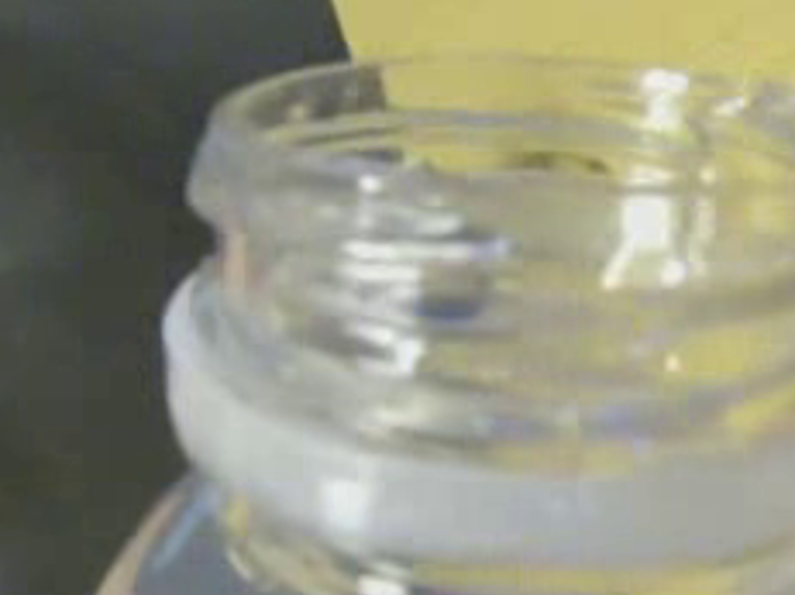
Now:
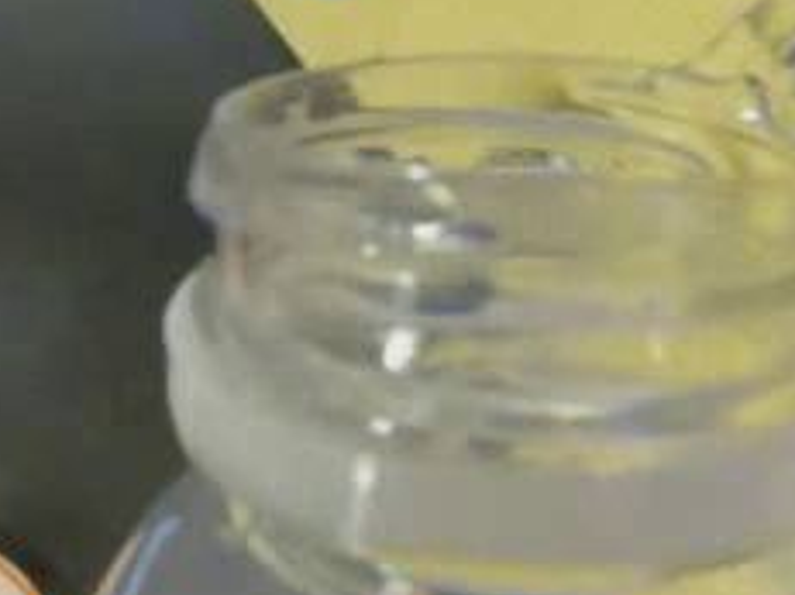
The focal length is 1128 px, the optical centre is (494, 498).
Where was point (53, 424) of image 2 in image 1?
[0, 329]
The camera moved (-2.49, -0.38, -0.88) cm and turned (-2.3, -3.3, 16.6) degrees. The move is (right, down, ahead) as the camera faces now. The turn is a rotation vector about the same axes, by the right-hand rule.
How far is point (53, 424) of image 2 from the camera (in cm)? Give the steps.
Match in image 1: (0, 329)
Lens distortion: too large to triangulate
Estimated depth ≈ 69.0 cm
